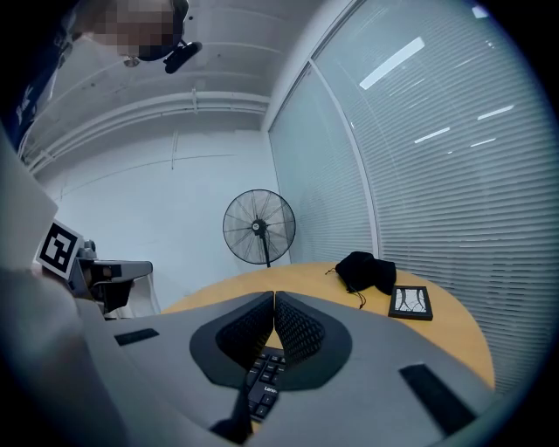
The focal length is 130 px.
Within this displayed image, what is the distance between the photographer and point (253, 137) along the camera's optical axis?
6.037 ft

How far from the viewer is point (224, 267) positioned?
4.842 ft

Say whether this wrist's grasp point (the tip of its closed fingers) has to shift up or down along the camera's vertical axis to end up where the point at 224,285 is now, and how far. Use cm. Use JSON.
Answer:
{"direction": "down", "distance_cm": 26.0}

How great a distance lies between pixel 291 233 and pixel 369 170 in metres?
0.879

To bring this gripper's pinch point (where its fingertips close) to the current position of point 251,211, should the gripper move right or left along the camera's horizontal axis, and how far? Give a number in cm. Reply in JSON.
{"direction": "left", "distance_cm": 27.7}

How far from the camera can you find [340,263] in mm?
522

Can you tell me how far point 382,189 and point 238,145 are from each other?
1.909m

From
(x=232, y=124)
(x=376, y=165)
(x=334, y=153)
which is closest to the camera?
(x=376, y=165)

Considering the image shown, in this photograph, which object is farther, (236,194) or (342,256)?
(236,194)

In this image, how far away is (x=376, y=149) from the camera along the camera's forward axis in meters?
0.532

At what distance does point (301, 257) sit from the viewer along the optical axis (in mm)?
1372

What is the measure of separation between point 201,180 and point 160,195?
558mm

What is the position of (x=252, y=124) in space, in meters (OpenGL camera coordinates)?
(-0.435, 1.673, -1.871)

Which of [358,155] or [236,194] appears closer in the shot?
[358,155]

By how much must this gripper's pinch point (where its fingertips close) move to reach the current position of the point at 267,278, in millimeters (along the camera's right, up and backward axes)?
(-51, -230, -547)

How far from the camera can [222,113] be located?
1.701 m

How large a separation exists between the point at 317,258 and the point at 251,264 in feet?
2.767

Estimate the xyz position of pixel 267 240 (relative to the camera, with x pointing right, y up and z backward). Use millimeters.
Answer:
(-116, -167, -1353)

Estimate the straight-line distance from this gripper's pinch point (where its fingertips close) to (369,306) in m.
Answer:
0.361

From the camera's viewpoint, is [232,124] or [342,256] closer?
[342,256]

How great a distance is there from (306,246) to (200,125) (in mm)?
2287

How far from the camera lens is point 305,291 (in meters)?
0.463

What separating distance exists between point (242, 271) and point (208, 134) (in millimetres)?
1988

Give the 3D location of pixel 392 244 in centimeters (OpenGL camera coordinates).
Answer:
(57.1, -9.8, -53.9)

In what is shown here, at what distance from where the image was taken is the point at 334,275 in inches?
22.06

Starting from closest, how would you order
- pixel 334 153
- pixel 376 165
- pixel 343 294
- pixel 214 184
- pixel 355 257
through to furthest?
pixel 343 294 → pixel 355 257 → pixel 376 165 → pixel 334 153 → pixel 214 184

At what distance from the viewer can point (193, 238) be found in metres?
1.386
